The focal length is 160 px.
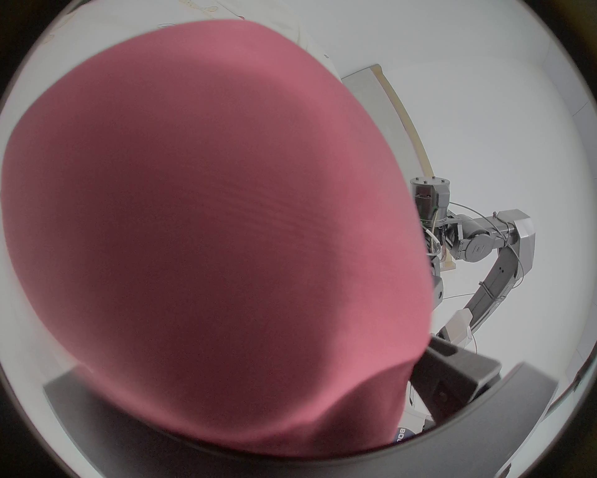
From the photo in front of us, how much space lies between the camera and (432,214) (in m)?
0.170

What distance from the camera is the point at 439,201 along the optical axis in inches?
6.28

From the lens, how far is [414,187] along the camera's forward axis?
175mm

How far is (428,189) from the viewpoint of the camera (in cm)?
16.2

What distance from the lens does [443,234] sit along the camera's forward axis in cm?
18.5

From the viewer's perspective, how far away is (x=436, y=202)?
162 mm
